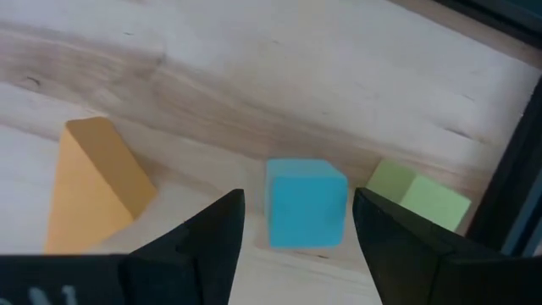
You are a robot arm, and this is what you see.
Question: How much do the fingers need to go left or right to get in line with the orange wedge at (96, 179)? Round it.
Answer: 3 inches to the left

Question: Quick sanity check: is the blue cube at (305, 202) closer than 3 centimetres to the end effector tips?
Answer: yes

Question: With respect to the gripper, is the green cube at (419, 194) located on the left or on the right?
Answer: right

